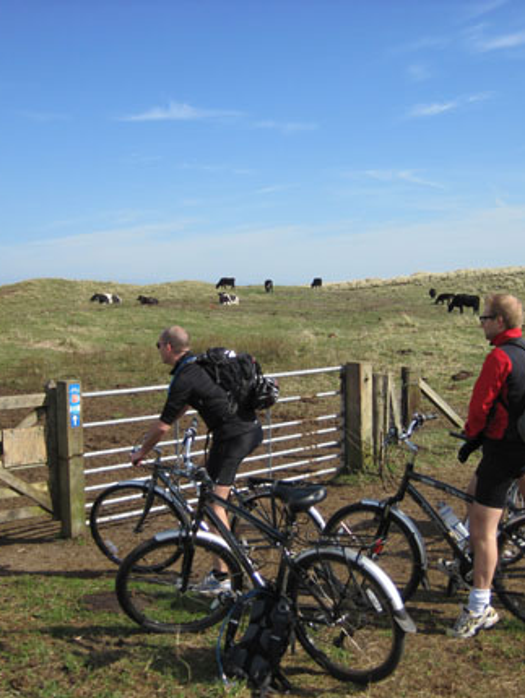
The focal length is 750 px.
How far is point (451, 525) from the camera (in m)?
4.969
